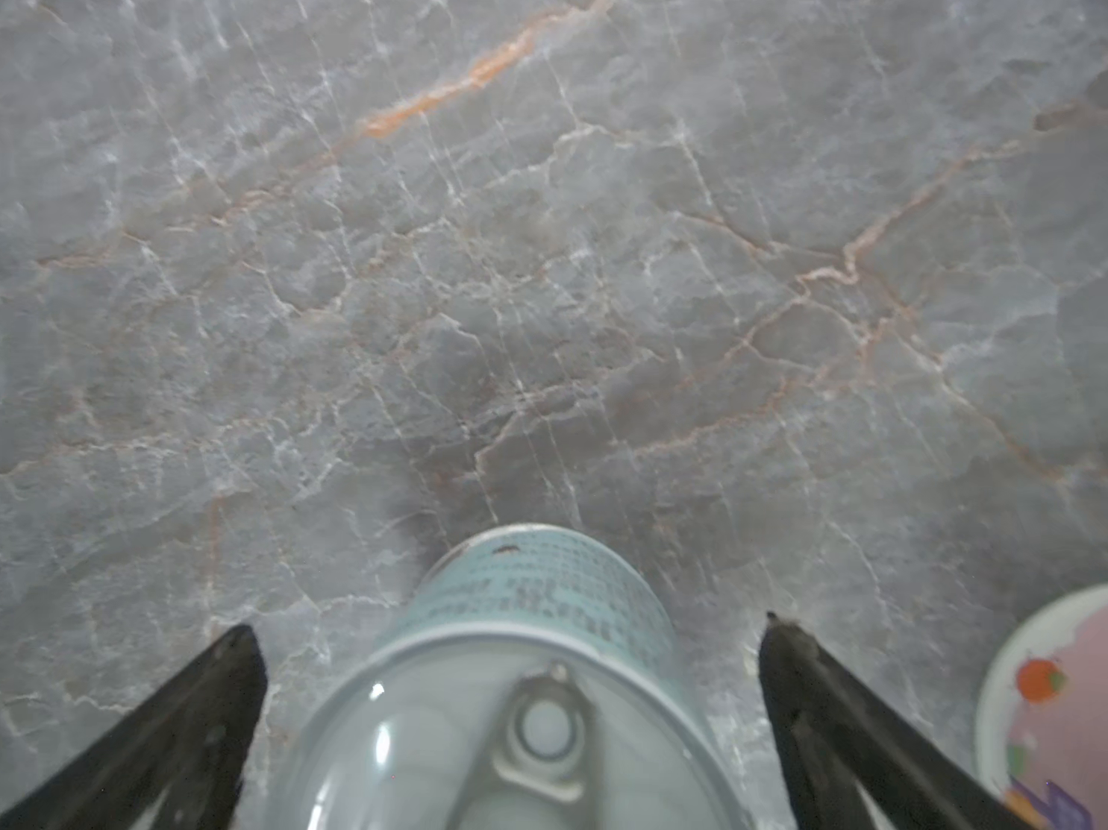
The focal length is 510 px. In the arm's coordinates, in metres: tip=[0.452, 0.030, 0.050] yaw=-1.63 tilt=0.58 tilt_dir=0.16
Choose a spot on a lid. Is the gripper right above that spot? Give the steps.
Lid: pixel (479, 734)
Spot straight below the gripper: (505, 656)
Error right in the picture ≈ -0.001 m
Error up in the picture ≈ -0.004 m
Picture right, in the arm's axes = (cos(yaw), sin(yaw)) = (cos(-1.63), sin(-1.63)) = (-0.059, -0.998)
Picture up, in the arm's axes = (-sin(yaw), cos(yaw)) = (0.998, -0.059)
Move = error right * picture right + error up * picture up = -0.001 * (-0.059, -0.998) + (-0.004) * (0.998, -0.059) = (-0.004, 0.001) m
Goal = tip + move = (0.452, 0.030) + (-0.004, 0.001) = (0.448, 0.031) m
Length of the move = sqrt((-0.004)^2 + 0.001^2) = 0.004 m
Lined up (within 0.02 m)? 0.004 < 0.02, so yes
